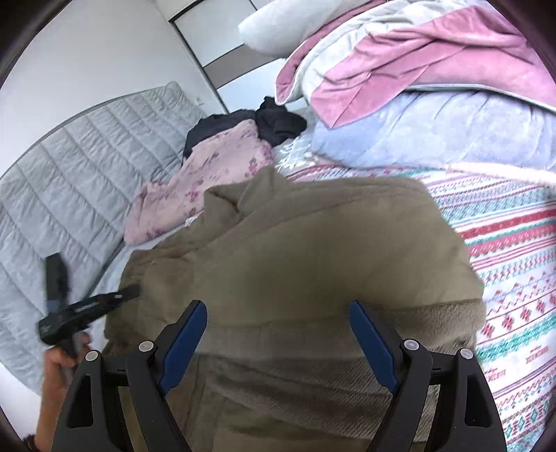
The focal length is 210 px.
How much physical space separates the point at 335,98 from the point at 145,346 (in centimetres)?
38.0

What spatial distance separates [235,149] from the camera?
53.1 cm

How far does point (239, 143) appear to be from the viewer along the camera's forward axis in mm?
548

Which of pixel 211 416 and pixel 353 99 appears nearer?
pixel 211 416

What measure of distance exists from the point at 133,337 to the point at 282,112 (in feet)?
2.60

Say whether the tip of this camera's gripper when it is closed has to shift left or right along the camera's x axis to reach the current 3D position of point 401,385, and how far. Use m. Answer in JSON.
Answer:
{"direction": "right", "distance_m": 0.039}

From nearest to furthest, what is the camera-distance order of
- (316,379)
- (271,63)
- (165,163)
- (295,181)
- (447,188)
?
(316,379)
(447,188)
(295,181)
(165,163)
(271,63)

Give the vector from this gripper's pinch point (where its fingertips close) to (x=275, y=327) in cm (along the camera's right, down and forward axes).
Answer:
(-0.5, 3.9, 5.4)

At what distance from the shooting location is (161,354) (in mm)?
65

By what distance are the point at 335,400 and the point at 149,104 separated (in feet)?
4.71

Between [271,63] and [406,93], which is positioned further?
[271,63]

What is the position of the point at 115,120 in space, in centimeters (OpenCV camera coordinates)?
(-79.6, -59.8, 68.8)

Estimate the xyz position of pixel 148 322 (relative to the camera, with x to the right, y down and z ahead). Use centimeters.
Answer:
(-20.2, 12.2, 27.2)

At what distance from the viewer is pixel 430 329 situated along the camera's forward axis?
12.0 cm

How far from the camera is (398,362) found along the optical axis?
2.46 inches

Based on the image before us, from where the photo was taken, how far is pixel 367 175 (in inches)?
14.70

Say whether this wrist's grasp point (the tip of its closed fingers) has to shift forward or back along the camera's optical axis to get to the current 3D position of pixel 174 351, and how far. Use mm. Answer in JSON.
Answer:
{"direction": "back", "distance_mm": 59}

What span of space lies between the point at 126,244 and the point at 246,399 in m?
0.71

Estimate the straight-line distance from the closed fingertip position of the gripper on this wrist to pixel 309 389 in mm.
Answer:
78

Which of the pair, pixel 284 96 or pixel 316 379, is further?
pixel 284 96

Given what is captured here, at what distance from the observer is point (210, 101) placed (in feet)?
5.32

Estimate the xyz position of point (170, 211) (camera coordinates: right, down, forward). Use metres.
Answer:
(-0.299, -0.088, 0.533)

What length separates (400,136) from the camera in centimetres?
28.5

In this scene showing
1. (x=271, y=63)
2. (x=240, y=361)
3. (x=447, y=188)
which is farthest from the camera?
(x=271, y=63)

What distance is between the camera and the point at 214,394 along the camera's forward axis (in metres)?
0.16

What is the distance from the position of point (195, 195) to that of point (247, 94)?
178.1cm

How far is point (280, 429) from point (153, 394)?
0.12 m
